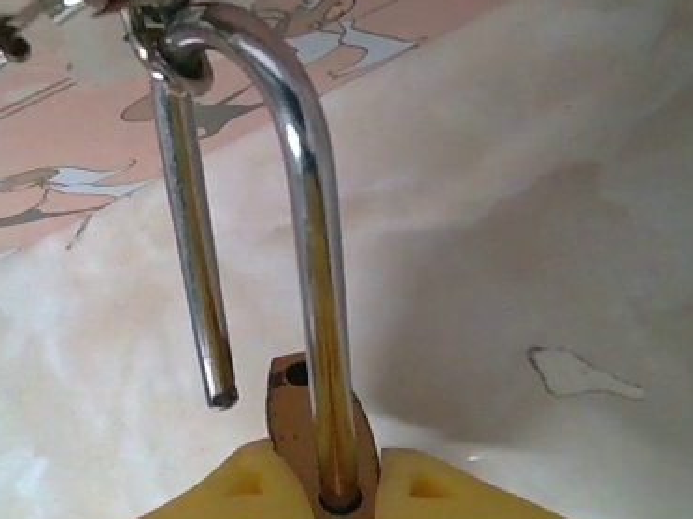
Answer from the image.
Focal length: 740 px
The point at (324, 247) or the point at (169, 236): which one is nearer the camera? point at (324, 247)
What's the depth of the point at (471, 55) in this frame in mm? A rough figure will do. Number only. 113
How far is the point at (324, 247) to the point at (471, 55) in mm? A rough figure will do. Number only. 52
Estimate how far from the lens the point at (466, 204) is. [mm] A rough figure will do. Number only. 116
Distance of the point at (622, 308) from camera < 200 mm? yep
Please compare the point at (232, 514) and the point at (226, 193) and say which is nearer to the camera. point at (232, 514)
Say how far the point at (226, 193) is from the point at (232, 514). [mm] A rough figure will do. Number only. 75
